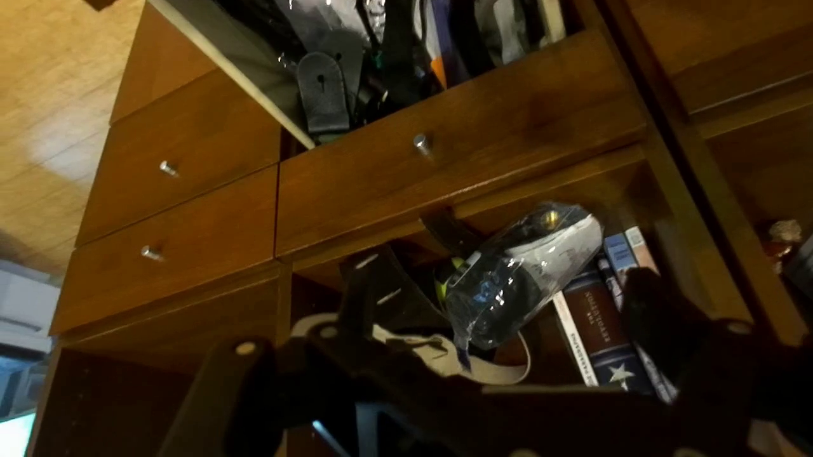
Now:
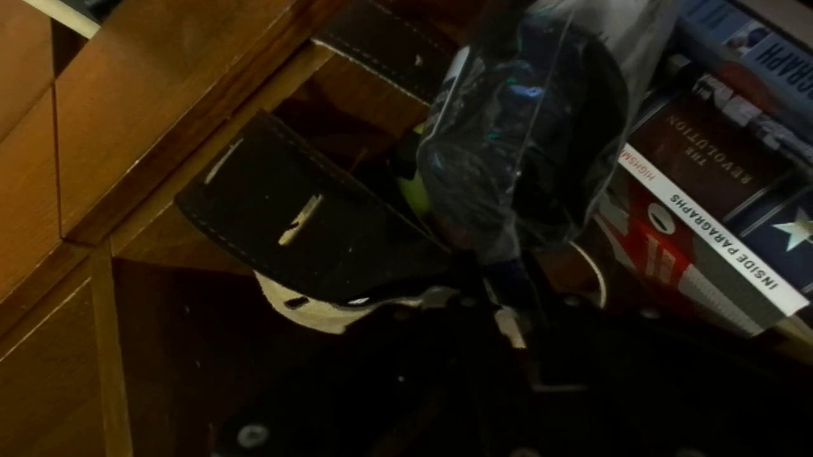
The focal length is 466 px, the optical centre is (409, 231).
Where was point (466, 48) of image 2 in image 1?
[479, 254]
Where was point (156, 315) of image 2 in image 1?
[303, 306]
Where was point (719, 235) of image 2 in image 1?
[584, 361]
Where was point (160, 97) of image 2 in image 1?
[342, 213]
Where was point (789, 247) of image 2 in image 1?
[610, 380]
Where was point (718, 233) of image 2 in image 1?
[584, 360]
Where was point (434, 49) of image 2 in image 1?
[470, 237]
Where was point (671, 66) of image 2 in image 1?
[599, 264]
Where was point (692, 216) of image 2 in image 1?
[576, 347]
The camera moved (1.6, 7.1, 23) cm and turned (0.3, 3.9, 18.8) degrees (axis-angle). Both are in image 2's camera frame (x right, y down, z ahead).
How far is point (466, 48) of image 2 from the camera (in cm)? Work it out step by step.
In image 1: (479, 254)
Lens distortion: small
Without the rotation = (479, 254) rotated by (-0.3, -3.9, -18.8) degrees = (451, 238)
Shift in y = 238 - 48 = 190 px
Pixels from centre = 238 - 231 = 7 px
Depth = (focal length · move down - pixels from centre · move ahead) / shift = (466 · 7.1 - 7 · 23) / 190 = (3308.6 - 161) / 190 = 3147.6 / 190 = 16.6 cm
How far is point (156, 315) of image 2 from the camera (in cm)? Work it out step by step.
In image 1: (303, 306)
Lens distortion: small
Without the rotation = (303, 306) rotated by (-0.3, -3.9, -18.8) degrees = (301, 346)
Shift in x = 301 - 156 = 145 px
Pixels from centre = 301 - 409 = -108 px
Depth = (focal length · move right - pixels from centre · move ahead) / shift = (466 · 1.6 - (-108) · 23) / 145 = (745.6 - (-2484)) / 145 = 3229.6 / 145 = 22.3 cm
